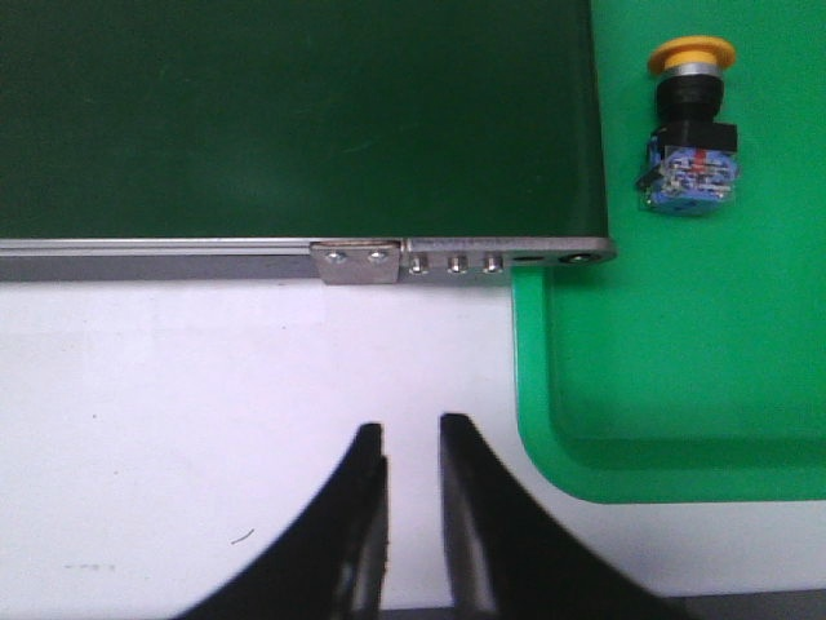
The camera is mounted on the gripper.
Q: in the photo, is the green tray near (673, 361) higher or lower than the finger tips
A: In the photo, the green tray near (673, 361) appears higher than the finger tips.
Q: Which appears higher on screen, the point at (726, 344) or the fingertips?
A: The point at (726, 344) is higher in the photo.
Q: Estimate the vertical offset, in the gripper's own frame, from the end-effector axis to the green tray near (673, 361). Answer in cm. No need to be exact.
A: It's 6 cm down.
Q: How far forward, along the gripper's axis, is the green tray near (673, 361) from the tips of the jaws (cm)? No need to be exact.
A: I'd say 17 cm.
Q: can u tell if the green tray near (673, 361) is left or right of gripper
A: Pretty sure it's right.
